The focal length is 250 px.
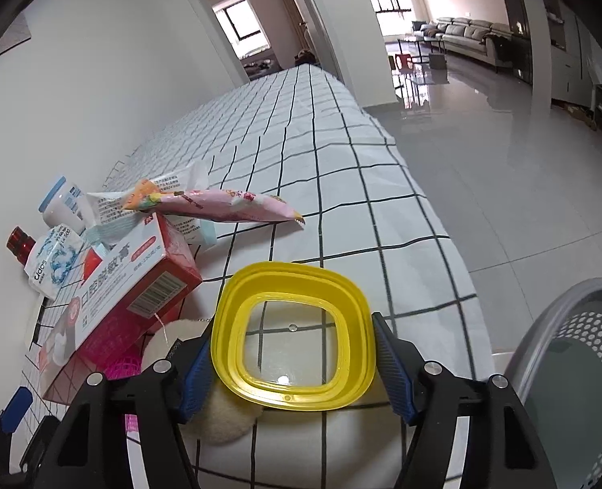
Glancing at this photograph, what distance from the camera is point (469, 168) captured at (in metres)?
1.173

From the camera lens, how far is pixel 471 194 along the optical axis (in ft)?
3.463

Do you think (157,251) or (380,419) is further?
(157,251)

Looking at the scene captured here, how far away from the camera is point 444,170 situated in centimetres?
121.8

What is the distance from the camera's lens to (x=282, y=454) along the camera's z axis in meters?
0.093

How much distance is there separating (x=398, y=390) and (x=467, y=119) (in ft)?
7.430

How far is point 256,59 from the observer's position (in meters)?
4.303

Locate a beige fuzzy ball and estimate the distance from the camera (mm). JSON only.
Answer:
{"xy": [223, 423], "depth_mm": 88}

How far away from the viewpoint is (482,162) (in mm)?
1176

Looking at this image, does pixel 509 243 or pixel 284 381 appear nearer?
pixel 284 381

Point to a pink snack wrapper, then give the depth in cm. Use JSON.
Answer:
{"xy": [232, 205], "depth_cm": 16.2}

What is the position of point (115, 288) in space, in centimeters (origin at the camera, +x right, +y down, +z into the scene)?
(-11.0, 2.4, 11.6)

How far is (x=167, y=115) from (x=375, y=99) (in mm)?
1680

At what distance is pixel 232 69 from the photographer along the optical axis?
164.0cm

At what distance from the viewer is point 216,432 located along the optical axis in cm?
8.8

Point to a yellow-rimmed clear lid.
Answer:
[232, 308]

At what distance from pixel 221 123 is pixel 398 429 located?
0.586 m

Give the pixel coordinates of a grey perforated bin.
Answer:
[578, 348]

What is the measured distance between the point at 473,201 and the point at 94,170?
169.5 centimetres

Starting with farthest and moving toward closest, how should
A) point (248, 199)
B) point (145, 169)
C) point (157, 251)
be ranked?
point (145, 169)
point (248, 199)
point (157, 251)

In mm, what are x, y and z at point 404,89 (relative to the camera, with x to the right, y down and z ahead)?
(1140, -1738, 2186)
